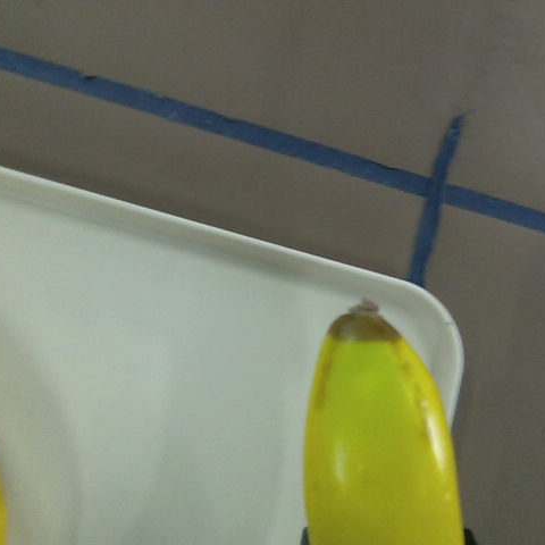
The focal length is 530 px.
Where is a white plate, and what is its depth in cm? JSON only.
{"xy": [154, 337], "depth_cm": 23.0}
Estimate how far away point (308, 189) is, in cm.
24.6
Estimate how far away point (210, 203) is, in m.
0.24
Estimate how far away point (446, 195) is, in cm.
25.4
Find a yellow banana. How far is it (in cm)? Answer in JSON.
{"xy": [379, 453], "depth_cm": 14.1}
